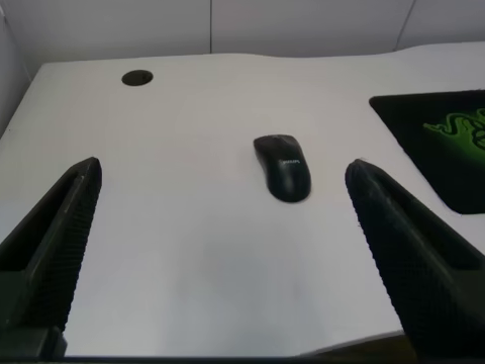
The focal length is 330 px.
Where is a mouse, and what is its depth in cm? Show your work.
Location: (278, 150)
Edge pixels: (266, 173), (304, 160)
Span in pixels = sqrt((304 - 266)**2 + (173 - 160)**2) = 40 px
True span ~ 4.9 cm
Depth = focal length * true span / span in pixels = 330 * 4.9 / 40 = 40.4 cm
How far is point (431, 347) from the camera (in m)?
0.077
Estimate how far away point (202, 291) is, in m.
0.323
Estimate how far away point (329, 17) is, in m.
0.660
